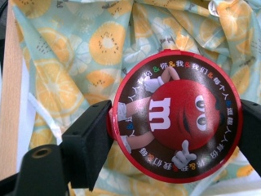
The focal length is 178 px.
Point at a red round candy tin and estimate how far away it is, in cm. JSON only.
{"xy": [175, 114], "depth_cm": 8.5}
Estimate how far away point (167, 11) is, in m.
0.207
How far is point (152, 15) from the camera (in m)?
0.201
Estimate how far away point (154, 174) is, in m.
0.084
